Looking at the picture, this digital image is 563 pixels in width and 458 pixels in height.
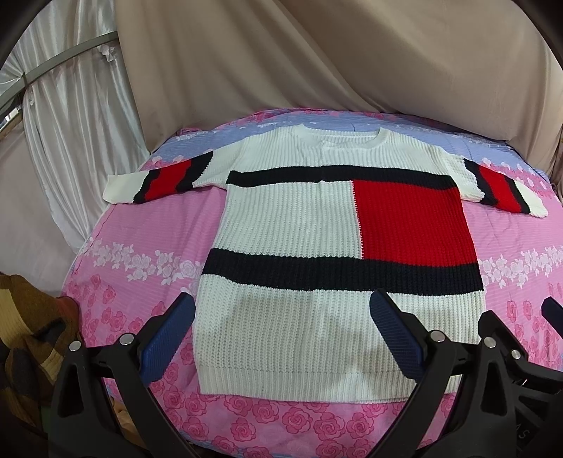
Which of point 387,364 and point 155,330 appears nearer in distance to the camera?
point 155,330

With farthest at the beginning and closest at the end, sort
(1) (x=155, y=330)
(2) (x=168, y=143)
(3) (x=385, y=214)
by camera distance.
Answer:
(2) (x=168, y=143) → (3) (x=385, y=214) → (1) (x=155, y=330)

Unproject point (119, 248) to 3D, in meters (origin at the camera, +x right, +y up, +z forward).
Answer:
(-0.331, -0.040, 0.361)

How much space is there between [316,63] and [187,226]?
0.535 metres

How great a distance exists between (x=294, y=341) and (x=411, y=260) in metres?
0.192

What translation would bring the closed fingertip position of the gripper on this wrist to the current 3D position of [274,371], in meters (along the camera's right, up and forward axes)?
(-0.007, -0.122, 0.075)

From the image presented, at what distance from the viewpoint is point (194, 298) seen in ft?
0.899

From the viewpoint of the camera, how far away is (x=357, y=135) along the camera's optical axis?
18.90 inches

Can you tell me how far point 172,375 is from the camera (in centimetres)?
20.5

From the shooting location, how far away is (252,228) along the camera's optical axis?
1.090 feet

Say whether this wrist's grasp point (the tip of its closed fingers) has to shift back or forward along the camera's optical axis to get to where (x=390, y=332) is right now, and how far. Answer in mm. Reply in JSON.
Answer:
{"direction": "back", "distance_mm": 47}

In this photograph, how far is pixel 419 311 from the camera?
221mm

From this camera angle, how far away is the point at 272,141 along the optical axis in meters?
0.484

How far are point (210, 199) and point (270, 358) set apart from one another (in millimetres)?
291

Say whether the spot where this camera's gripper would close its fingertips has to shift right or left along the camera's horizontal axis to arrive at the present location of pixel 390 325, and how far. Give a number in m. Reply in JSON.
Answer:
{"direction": "right", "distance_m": 0.050}

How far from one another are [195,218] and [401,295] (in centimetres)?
34.7

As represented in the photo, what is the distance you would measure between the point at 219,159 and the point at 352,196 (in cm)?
30.4

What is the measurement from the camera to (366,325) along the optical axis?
0.225 metres

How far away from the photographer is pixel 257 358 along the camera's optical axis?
0.215m

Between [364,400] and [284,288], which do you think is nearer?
[364,400]

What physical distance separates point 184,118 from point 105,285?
1.951 ft

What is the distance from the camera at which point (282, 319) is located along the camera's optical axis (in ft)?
0.798

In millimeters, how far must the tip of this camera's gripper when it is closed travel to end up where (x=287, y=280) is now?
147

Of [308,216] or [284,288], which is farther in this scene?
[308,216]

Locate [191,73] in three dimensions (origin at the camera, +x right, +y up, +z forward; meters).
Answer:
(-0.273, 0.477, 0.507)

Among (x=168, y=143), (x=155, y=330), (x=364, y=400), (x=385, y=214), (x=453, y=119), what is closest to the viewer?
(x=155, y=330)

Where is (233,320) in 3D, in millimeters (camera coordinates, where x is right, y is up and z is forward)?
(-58, -112, 246)
